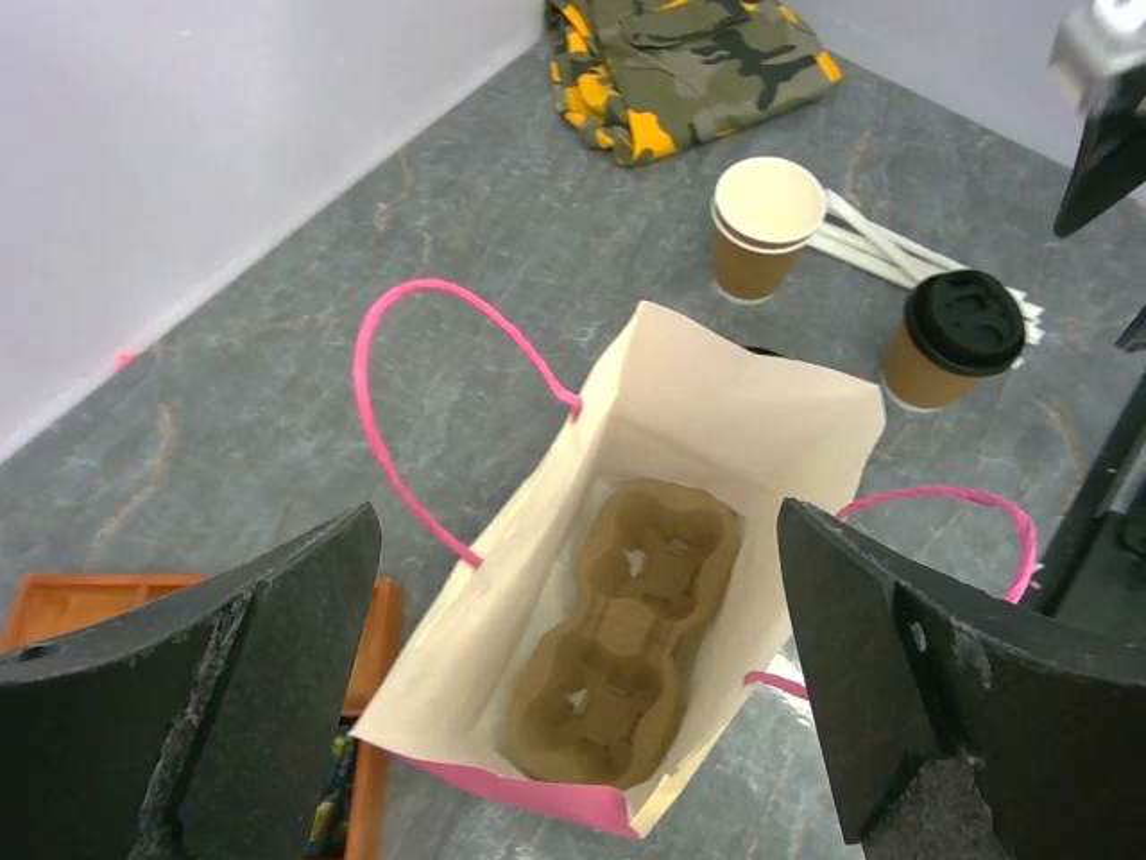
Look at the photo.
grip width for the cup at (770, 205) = 0.082 m
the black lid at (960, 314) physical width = 0.083 m
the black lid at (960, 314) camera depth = 0.511 m
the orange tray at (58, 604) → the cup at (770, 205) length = 0.621 m
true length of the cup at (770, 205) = 0.119 m
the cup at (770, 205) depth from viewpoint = 0.559 m
